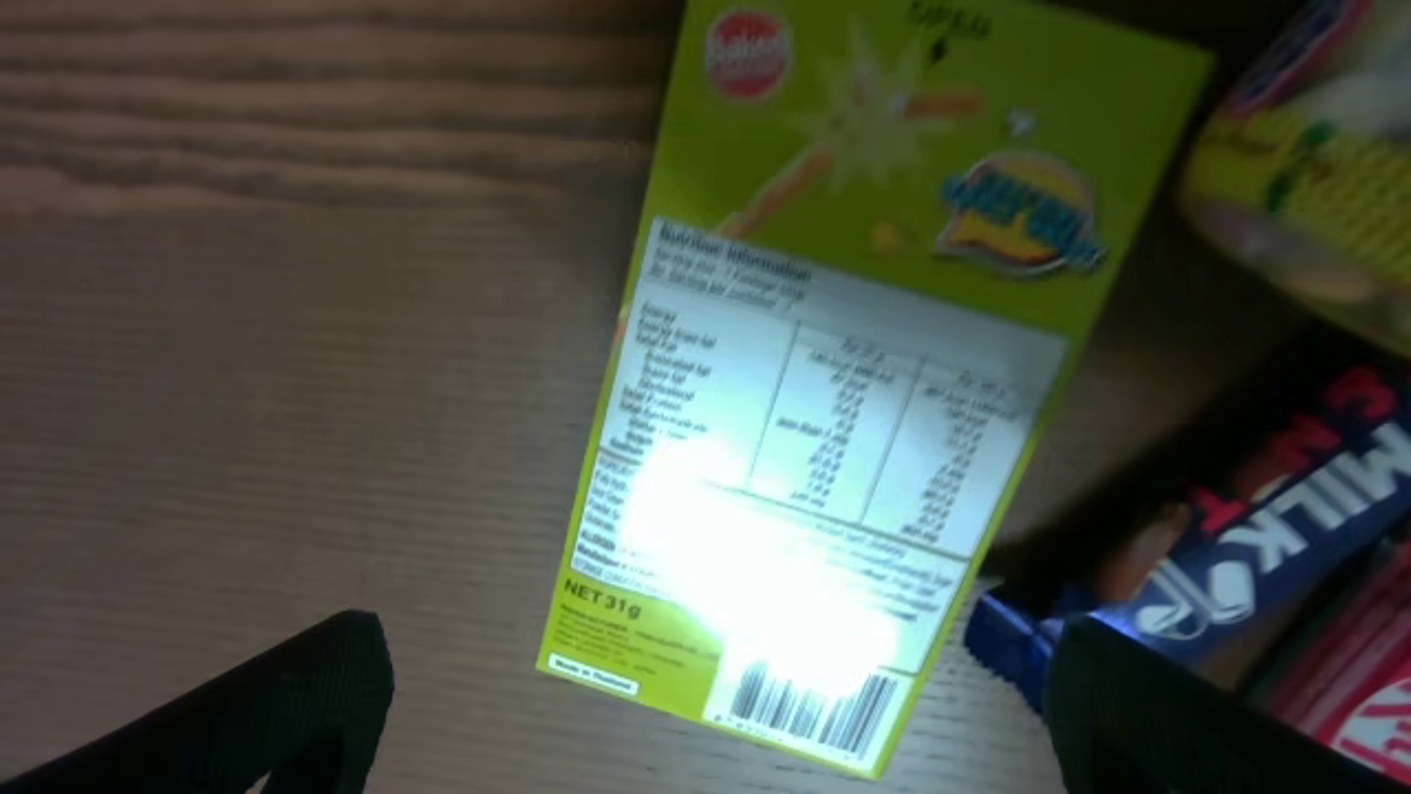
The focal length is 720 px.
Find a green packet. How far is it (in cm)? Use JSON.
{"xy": [913, 153], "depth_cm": 11.3}
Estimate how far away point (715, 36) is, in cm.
11.2
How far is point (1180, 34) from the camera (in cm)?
12.4
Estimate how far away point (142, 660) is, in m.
0.214
